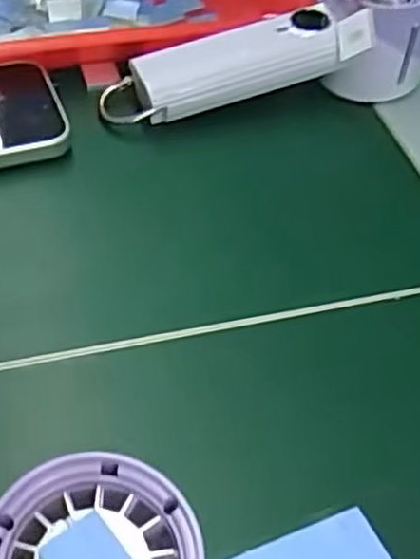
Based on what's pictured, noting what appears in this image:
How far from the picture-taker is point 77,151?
1.267 ft

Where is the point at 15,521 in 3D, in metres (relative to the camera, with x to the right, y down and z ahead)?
(-0.057, 0.071, 0.200)

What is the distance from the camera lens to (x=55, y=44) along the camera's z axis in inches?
15.70

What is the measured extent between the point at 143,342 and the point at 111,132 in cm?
13.8

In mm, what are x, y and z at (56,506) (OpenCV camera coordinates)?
(-47, 69, 209)

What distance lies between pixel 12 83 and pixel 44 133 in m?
0.050

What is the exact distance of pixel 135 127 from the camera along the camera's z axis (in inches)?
15.89

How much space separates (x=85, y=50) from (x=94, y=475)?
0.273 meters

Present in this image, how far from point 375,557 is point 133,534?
4.27 inches

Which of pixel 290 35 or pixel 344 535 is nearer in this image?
pixel 344 535

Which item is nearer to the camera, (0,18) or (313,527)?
(313,527)

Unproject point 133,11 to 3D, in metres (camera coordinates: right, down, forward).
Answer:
(-0.048, -0.161, 0.458)

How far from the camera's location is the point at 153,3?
0.477m

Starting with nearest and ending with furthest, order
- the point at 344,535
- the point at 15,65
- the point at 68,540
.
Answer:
the point at 68,540 → the point at 344,535 → the point at 15,65

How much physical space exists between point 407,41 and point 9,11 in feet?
0.748

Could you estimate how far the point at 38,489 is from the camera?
0.669 ft

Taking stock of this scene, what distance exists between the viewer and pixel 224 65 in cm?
40.0

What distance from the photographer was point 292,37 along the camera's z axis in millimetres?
413

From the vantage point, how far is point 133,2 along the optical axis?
460 millimetres

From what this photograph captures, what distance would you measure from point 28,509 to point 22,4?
13.42 inches

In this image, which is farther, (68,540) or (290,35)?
(290,35)

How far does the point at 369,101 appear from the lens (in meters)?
0.445

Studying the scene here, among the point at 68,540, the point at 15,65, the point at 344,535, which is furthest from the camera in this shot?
the point at 15,65
